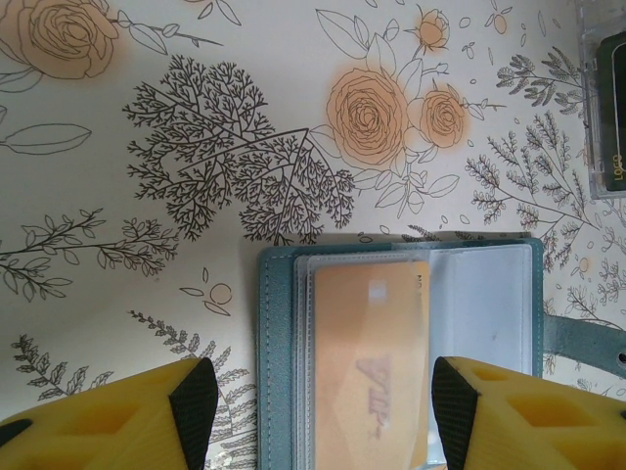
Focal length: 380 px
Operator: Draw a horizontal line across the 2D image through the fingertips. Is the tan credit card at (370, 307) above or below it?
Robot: above
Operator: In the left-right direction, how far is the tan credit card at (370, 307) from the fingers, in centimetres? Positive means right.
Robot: +1.8
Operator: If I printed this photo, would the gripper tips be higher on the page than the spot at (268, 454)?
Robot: yes
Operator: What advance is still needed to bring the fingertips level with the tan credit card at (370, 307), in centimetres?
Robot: 4.8
